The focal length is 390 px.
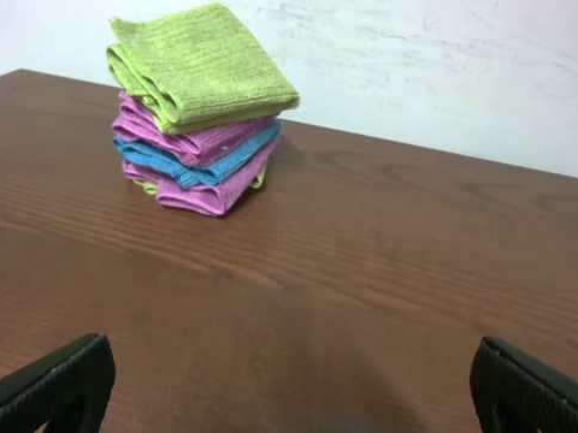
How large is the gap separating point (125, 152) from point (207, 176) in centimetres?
8.5

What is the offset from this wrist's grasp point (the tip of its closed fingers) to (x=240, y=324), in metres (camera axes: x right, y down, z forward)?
(-0.036, 0.048, 0.201)

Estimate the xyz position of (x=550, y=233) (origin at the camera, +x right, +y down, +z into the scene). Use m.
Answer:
(0.306, 0.020, 0.452)

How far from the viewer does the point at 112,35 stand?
63.1cm

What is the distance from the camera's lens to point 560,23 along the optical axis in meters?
0.511

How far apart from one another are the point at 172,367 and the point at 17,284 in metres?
0.145

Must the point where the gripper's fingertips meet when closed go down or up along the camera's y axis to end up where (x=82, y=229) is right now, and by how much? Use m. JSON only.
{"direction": "up", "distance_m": 0.022}

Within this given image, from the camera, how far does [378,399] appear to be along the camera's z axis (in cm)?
26.1

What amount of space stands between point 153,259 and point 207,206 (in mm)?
73

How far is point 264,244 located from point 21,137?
0.344 meters

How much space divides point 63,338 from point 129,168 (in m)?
0.197

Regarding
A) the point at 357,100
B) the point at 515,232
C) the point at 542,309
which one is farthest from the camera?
the point at 357,100

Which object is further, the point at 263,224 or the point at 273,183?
the point at 273,183

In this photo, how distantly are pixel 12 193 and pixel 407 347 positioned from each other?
1.303ft

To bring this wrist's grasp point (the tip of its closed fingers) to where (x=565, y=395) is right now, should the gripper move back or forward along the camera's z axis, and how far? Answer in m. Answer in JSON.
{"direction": "back", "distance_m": 0.030}

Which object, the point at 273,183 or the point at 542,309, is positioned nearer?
the point at 542,309

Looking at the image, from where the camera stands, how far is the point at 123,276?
320mm

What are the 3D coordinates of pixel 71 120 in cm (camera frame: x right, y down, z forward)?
(-29.4, -12.9, 52.7)

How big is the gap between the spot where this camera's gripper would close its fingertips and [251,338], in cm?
20.2

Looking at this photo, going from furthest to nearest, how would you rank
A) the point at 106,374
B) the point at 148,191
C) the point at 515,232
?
the point at 515,232 → the point at 148,191 → the point at 106,374

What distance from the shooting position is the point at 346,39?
57.1 centimetres

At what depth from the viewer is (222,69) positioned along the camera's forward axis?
365mm

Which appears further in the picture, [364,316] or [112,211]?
[112,211]

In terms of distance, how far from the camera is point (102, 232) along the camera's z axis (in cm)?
35.9

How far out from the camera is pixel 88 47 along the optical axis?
64.9 centimetres

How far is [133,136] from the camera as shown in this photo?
1.200 ft

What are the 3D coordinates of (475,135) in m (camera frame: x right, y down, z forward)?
(0.289, -0.126, 0.604)
